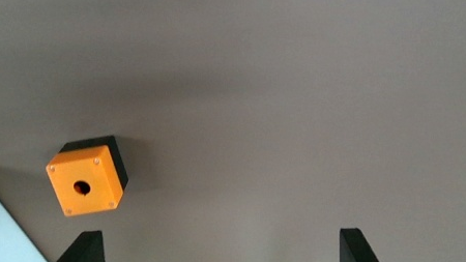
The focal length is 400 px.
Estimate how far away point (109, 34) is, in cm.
50.6
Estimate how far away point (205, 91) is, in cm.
53.6
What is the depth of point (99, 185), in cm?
51.1
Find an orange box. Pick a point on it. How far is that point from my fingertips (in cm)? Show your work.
Where the fingertips would meet: at (222, 236), depth: about 16.4 cm
Orange box: at (86, 172), depth: about 50.4 cm
Ahead = object depth - fingertip depth = 50.4 - 16.4 = 34.0 cm
Right of the fingertips: about -19.4 cm
Down from the fingertips: about 4.3 cm
Distance = sqrt(ahead^2 + right^2 + down^2) = sqrt(34.0^2 + (-19.4)^2 + 4.3^2) = 39.4 cm
